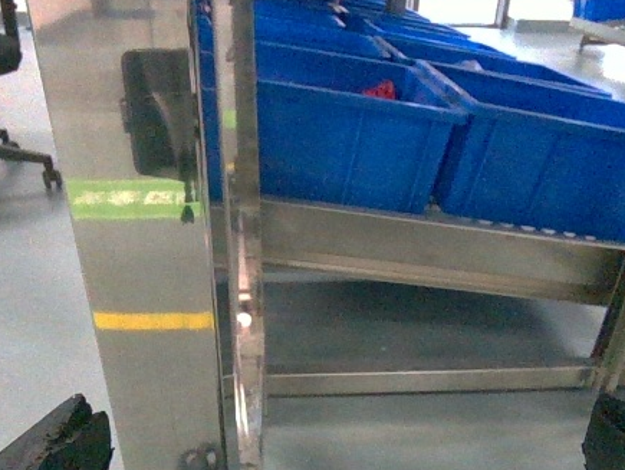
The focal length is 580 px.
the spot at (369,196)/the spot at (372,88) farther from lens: the spot at (372,88)
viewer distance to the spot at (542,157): 87 centimeters
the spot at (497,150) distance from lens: 85 centimeters
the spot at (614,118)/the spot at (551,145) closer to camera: the spot at (551,145)
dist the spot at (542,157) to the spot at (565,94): 36 centimeters
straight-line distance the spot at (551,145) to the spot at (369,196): 27 centimeters
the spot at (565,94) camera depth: 115 centimeters
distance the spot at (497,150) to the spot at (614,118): 47 centimeters
